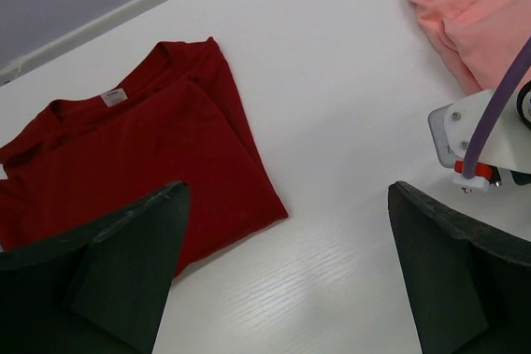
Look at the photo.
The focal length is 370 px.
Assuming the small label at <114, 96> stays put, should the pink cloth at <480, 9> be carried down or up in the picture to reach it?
down
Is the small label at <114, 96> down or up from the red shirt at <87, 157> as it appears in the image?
up
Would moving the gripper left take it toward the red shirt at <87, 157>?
yep
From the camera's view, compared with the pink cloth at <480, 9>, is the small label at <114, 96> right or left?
left
